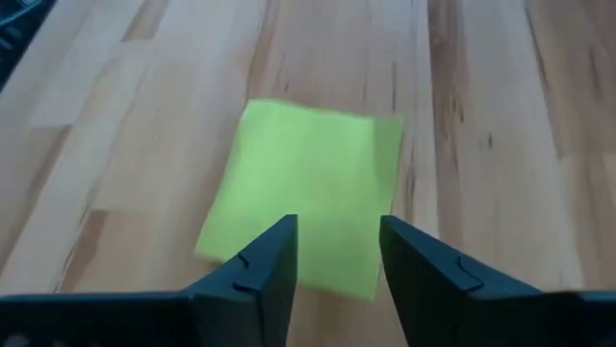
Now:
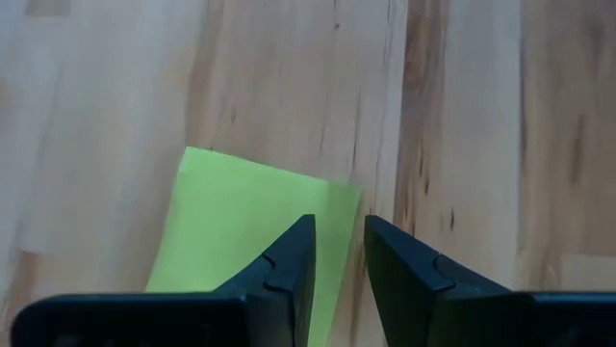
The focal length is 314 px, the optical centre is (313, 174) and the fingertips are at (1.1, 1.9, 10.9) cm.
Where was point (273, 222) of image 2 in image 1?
[325, 156]
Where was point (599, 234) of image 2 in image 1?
out of view
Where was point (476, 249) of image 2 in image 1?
[518, 161]
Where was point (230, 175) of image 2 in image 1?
[287, 117]
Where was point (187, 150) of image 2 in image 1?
[249, 103]
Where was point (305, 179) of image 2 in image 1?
[352, 121]
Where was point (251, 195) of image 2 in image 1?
[305, 134]
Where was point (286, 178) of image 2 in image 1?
[335, 122]
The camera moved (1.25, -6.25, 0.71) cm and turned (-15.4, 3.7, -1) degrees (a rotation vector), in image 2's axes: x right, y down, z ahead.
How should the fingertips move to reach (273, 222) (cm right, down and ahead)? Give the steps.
In image 1: (325, 156)
Lens distortion: small
Without the rotation = (325, 156) rotated by (15.4, -3.7, 1) degrees = (306, 68)
Parallax in y = 68 - 222 = -154 px
Pixels from centre = 68 - 174 = -106 px
Depth = (focal length * move down - pixels from centre * move ahead) / parallax = (314 * (-6.25) - (-106) * 0.71) / (-154) = (-1962.5 - (-75.26)) / (-154) = -1887.24 / (-154) = 12.3 cm
Right of the camera = (x - centre x) * depth / focal length = (273 - 313) * 12.3 / 314 = -1.6 cm
Down from the camera = (y - centre y) * depth / focal length = (222 - 174) * 12.3 / 314 = 1.9 cm
From the fingertips = (right, down, depth) - fingertips = (-1.6, 1.9, 12.3) - (1.1, 1.9, 10.9) = (-2.7, 0.0, 1.4) cm
Would the fingertips close on that exact spot? maybe
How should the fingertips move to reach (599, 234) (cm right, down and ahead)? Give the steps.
In image 1: out of view, so can't triangulate
Depth ≈ 10.5 cm
Right of the camera = (x - centre x) * depth / focal length = (599 - 313) * 10.5 / 314 = 9.6 cm
Down from the camera = (y - centre y) * depth / focal length = (234 - 174) * 10.5 / 314 = 2.0 cm
From the fingertips = (right, down, depth) - fingertips = (9.6, 2.0, 10.5) - (1.1, 1.9, 10.9) = (8.5, 0.1, -0.4) cm
Would the fingertips close on that exact spot? no
